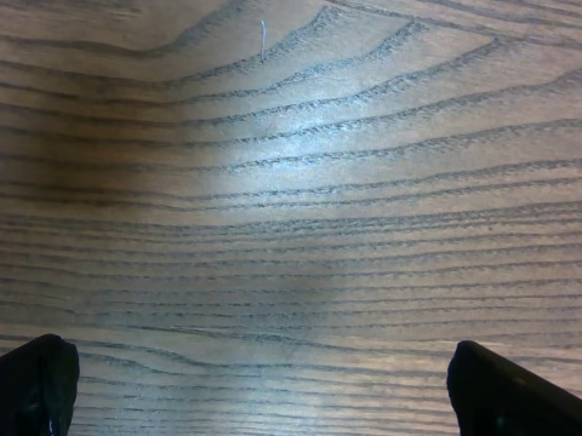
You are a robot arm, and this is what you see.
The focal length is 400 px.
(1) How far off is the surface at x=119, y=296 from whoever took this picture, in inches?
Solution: 5.5
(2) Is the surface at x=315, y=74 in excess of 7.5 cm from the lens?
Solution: Yes
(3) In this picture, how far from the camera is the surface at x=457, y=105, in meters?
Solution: 0.150
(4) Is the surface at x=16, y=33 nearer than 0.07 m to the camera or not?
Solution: No
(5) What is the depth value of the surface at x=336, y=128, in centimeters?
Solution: 14.3
